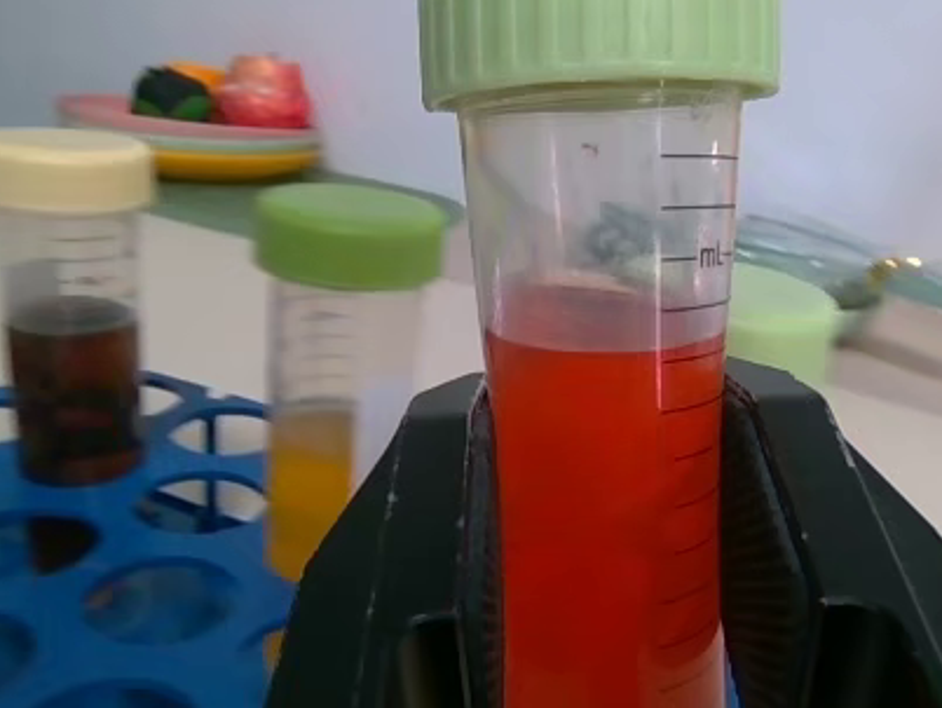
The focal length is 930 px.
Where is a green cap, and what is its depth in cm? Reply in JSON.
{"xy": [601, 3], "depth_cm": 7.2}
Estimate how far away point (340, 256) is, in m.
0.156
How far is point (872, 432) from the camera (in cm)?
40.7
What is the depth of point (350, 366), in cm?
16.6
